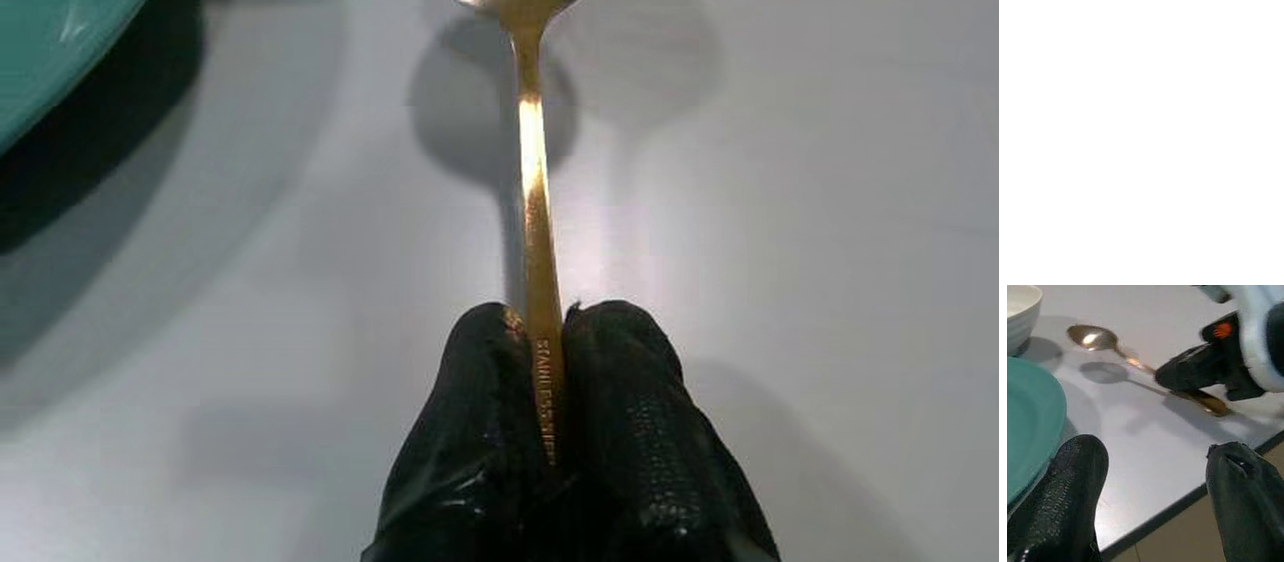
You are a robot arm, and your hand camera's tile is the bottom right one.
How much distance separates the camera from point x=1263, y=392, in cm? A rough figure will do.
21 centimetres
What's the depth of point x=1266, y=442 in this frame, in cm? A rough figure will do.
24 centimetres
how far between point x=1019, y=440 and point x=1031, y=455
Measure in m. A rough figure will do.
0.03 metres
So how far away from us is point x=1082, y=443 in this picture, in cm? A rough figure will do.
9 centimetres
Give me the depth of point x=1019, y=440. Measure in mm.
233 millimetres
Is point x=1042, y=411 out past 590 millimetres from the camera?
no
